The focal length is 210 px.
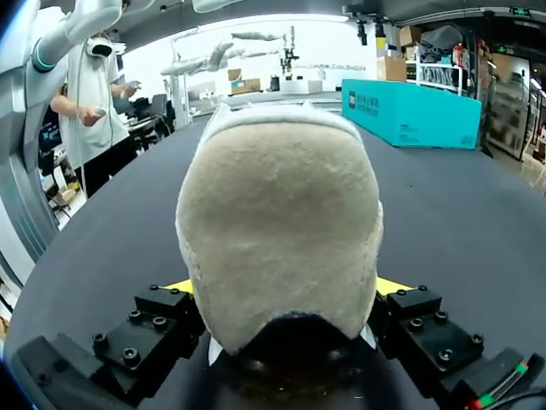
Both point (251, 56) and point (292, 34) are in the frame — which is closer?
point (292, 34)

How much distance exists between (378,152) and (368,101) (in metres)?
0.20

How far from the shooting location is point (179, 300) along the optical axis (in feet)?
0.24

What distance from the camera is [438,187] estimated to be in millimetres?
230

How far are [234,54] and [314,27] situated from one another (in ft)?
9.36

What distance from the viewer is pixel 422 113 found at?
1.069 feet

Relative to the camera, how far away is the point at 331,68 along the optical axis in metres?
3.32

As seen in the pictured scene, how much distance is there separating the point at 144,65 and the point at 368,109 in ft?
16.93

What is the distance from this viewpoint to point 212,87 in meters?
3.95

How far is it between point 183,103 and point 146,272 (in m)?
2.18

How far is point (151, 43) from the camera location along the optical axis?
301.4 centimetres

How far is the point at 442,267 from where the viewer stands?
0.425 ft

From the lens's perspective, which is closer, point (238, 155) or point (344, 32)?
point (238, 155)

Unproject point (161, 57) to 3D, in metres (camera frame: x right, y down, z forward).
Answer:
(-2.516, -3.162, 3.287)

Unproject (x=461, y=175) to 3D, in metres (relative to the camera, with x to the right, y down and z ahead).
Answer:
(0.322, -0.048, 0.251)

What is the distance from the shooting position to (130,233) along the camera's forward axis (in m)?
0.22

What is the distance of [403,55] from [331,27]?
1766 mm

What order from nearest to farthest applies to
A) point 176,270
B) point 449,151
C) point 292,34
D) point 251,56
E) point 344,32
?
point 176,270 < point 449,151 < point 292,34 < point 251,56 < point 344,32

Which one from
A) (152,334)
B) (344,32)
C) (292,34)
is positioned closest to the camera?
(152,334)

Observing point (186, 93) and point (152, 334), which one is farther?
point (186, 93)

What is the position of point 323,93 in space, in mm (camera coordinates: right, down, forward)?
(463, -1063, 1768)

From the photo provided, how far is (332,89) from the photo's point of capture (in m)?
2.15

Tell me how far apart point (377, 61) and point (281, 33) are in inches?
68.05
